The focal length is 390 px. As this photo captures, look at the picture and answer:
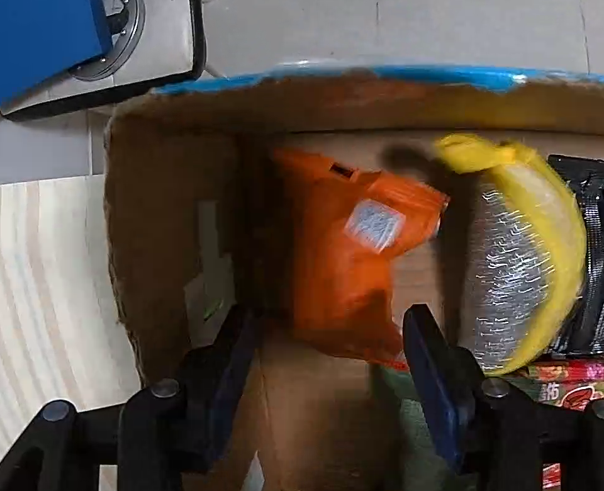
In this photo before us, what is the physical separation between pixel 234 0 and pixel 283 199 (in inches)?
33.42

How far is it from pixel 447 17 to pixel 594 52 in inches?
16.96

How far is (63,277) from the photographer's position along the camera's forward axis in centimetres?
21.4

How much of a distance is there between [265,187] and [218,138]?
0.124 feet

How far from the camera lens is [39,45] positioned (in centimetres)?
39.5

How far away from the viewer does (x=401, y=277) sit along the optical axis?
17.7 cm

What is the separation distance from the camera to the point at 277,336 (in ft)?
0.627

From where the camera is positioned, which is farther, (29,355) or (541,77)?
(29,355)

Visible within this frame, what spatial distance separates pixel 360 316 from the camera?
0.457ft

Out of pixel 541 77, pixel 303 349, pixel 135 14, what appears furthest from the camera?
pixel 135 14

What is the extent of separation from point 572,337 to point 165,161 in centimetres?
19.1

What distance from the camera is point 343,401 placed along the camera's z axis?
0.200 m

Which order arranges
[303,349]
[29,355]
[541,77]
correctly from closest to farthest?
[541,77] < [303,349] < [29,355]

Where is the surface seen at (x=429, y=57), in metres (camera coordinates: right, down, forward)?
(0.288, -0.425, 0.774)

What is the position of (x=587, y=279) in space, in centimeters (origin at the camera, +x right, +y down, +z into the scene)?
(13.1, 1.9, 14.4)

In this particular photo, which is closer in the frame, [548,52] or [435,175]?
[435,175]

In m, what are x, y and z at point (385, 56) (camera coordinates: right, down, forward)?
(0.186, -0.425, 0.787)

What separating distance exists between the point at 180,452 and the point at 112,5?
576 millimetres

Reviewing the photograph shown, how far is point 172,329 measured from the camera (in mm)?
105

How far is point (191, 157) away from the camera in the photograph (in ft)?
0.373

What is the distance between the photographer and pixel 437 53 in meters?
0.769

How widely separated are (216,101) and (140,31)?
19.15 inches

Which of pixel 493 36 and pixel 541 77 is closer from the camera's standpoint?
pixel 541 77
